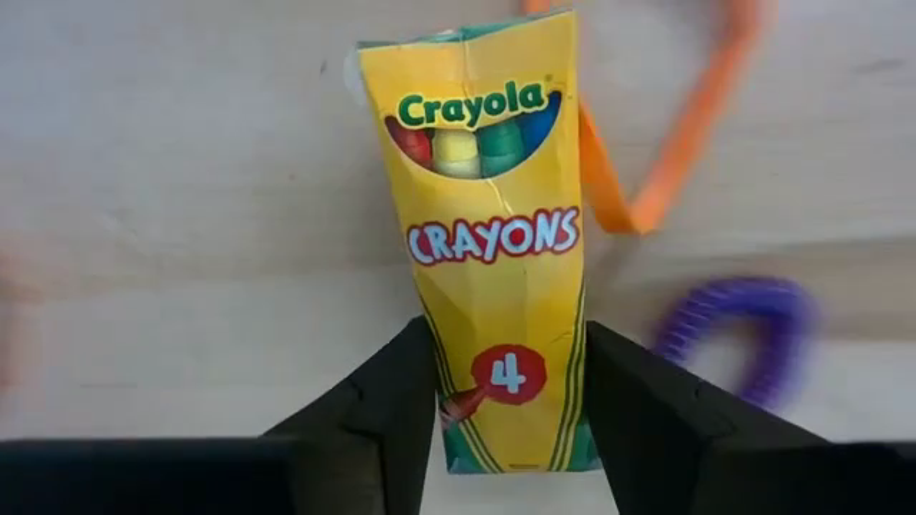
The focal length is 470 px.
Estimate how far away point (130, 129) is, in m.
0.096
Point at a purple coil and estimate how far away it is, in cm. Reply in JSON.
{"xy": [767, 299], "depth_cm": 10.6}
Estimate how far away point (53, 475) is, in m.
0.036
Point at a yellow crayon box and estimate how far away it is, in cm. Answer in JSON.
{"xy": [468, 86], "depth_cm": 7.0}
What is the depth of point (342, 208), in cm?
10.2
